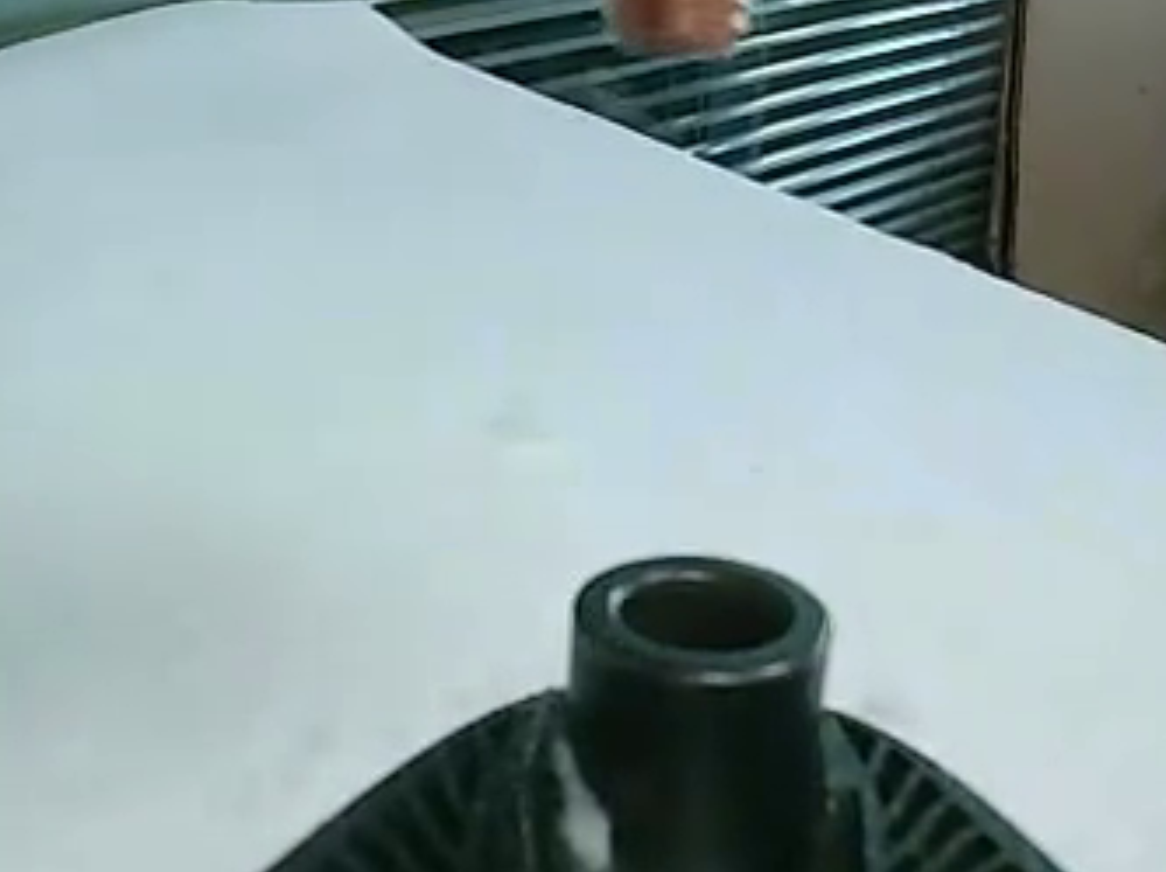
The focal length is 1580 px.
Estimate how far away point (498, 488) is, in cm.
39.9
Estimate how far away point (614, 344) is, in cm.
47.4
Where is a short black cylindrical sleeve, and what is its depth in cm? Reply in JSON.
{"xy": [698, 702], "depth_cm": 11.9}
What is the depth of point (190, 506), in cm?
38.1
